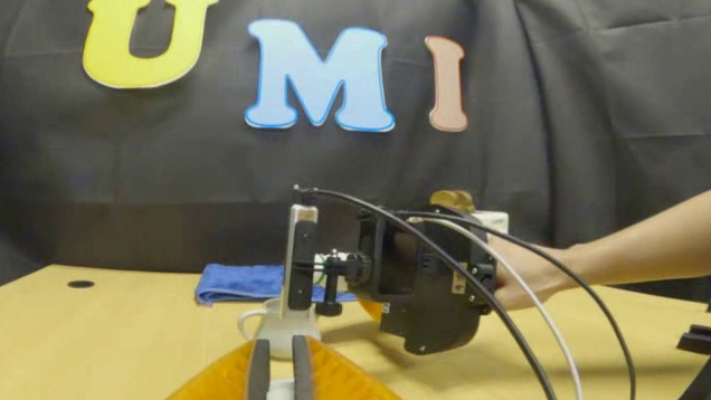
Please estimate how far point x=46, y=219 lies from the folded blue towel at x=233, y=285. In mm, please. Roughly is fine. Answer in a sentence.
Measured point to point, point x=46, y=219 and the folded blue towel at x=233, y=285 are 515 millimeters apart.
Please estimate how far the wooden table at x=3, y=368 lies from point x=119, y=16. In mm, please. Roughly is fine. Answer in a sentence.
Measured point to point, the wooden table at x=3, y=368 and point x=119, y=16 are 917 millimeters apart.
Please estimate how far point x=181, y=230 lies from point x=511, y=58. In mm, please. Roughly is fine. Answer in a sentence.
Measured point to point, point x=181, y=230 and point x=511, y=58 are 1159 millimeters apart.
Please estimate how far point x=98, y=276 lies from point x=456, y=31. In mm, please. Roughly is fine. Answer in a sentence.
Measured point to point, point x=98, y=276 and point x=456, y=31 are 1286 millimeters apart.
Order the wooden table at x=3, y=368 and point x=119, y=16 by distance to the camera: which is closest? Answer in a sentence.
Of the wooden table at x=3, y=368 and point x=119, y=16, the shallower in depth is the wooden table at x=3, y=368.
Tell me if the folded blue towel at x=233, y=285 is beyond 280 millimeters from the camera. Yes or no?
Yes.
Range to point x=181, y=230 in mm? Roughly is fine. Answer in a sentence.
The estimated depth of point x=181, y=230 from the camera is 738 millimeters.
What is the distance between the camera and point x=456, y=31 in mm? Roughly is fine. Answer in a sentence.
Along the camera's viewing axis, point x=456, y=31 is 1019 millimeters out.
